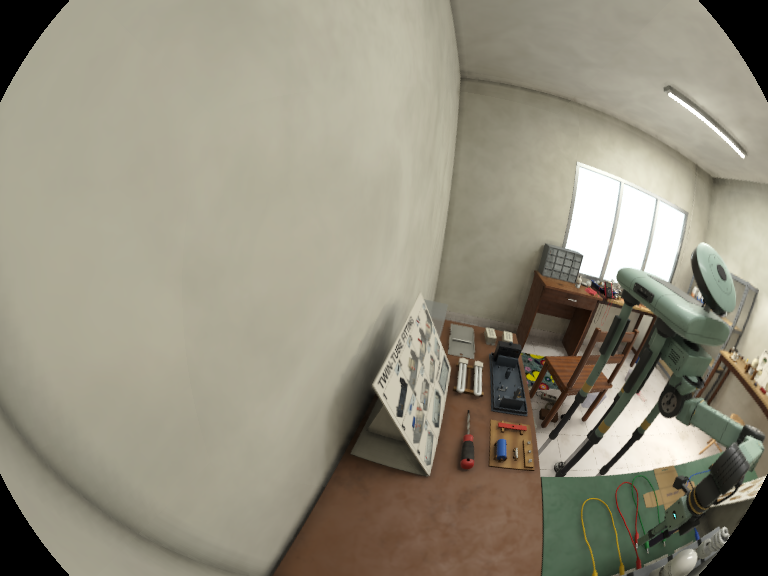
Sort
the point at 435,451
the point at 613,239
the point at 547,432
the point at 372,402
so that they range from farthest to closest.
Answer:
the point at 613,239 → the point at 547,432 → the point at 372,402 → the point at 435,451

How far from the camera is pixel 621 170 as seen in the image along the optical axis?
5.339ft

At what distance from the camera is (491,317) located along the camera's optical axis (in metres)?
2.671

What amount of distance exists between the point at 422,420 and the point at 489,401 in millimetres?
304

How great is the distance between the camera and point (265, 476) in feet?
0.776

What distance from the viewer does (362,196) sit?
14.92 inches

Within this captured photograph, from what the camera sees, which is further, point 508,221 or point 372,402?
point 508,221

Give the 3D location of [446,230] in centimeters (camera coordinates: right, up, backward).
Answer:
(63.1, 58.1, -250.1)

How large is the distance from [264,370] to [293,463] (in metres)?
0.197

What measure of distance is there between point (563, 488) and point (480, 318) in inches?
94.84

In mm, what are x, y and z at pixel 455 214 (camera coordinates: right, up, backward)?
(710, 730, -2414)

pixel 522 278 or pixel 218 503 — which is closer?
pixel 218 503

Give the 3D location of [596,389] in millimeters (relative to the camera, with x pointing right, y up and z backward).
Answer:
(1432, -684, -1218)

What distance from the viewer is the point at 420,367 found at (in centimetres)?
60.2

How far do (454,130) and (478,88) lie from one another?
68.6 centimetres

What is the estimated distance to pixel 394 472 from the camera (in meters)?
0.481

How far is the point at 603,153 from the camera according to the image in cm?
165.1

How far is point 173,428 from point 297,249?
0.201 m

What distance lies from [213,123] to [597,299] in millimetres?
2671

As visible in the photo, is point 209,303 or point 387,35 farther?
point 387,35

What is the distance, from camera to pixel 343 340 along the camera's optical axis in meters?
0.424

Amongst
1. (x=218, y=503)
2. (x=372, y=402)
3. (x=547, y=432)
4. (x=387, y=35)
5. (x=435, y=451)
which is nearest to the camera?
(x=218, y=503)

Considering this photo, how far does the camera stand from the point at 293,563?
0.251 m
